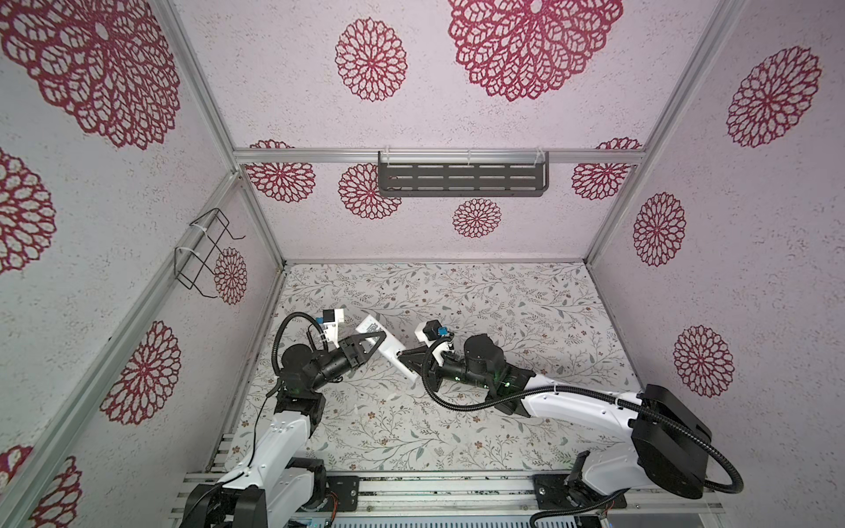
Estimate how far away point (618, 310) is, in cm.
112.8
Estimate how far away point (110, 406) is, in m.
0.592
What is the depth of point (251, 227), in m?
1.100
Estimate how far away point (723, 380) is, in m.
0.740
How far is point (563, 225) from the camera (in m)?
1.163
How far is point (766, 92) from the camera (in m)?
0.643
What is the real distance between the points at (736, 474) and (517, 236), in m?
0.925
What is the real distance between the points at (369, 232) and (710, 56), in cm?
100.8
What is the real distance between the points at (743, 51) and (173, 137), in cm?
125.0
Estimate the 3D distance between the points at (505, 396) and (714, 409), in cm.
56.1
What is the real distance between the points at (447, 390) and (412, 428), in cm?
14.0
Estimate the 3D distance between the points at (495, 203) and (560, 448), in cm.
75.2
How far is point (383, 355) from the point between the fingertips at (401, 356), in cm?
4.0
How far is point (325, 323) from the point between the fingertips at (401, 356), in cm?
18.2
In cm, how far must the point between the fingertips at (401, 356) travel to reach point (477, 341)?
20.1
